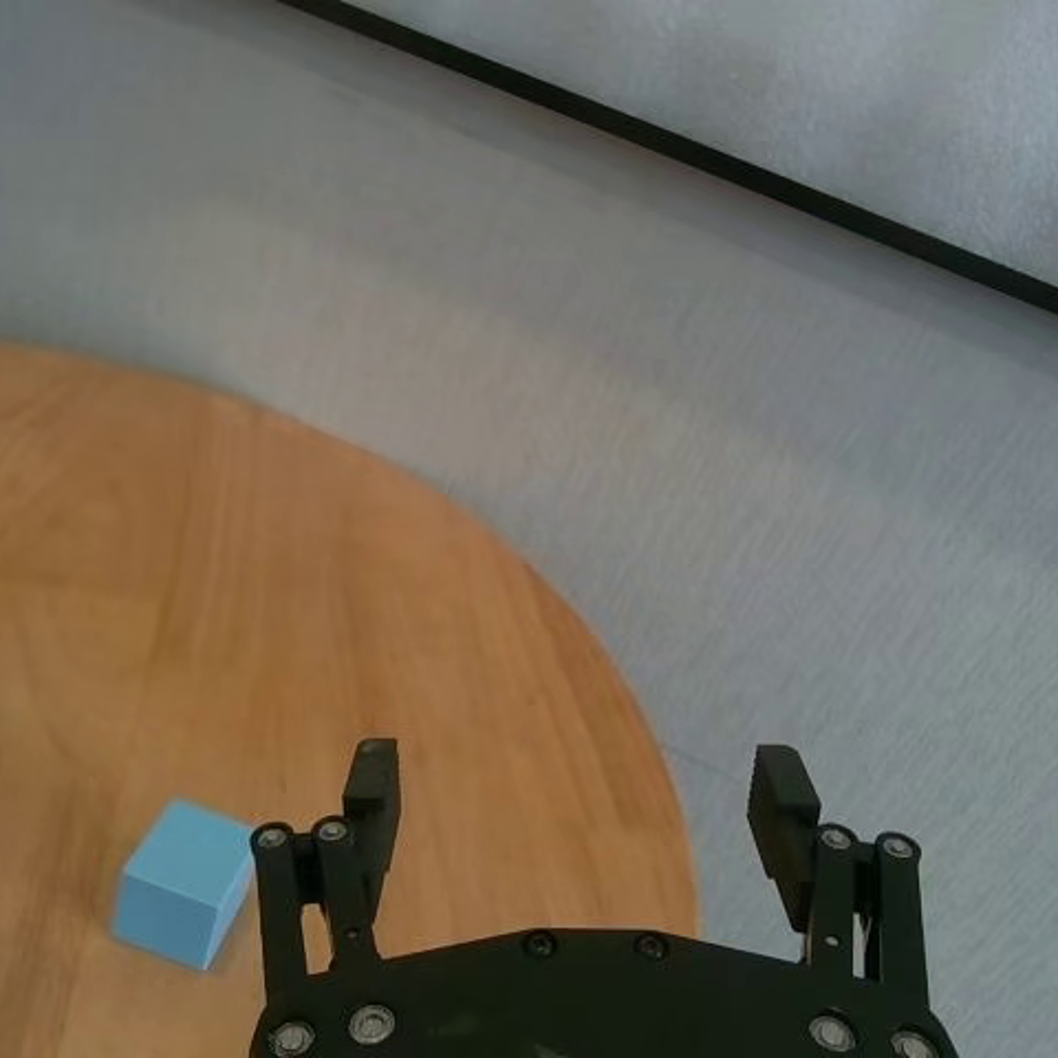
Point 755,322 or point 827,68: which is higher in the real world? point 827,68
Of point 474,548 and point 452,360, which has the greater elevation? point 452,360
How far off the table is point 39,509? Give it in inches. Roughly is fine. 0
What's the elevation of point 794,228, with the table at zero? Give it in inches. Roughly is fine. 9
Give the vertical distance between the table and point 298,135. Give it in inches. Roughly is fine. 7
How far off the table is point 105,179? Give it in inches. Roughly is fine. 4
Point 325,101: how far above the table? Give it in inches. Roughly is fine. 8
